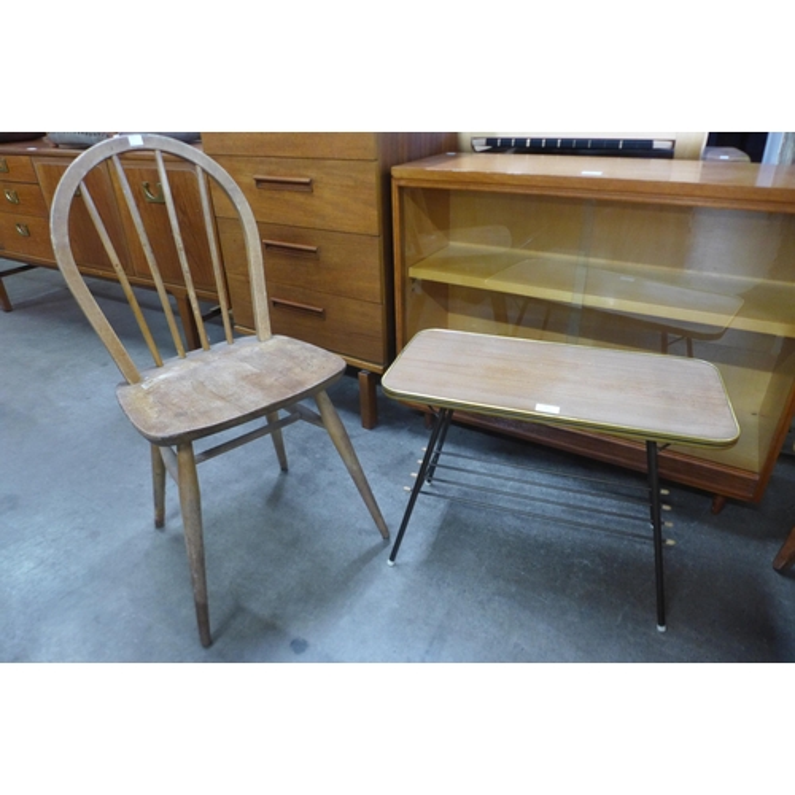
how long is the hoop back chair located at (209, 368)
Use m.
Approximately 0.93 metres.
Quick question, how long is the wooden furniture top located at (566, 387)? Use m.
Approximately 0.58 metres.
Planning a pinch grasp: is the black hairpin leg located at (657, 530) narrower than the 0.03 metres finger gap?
Yes.
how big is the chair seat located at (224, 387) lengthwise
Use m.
Approximately 0.40 metres.
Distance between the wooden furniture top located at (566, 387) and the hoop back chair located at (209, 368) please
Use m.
Approximately 0.67 metres.
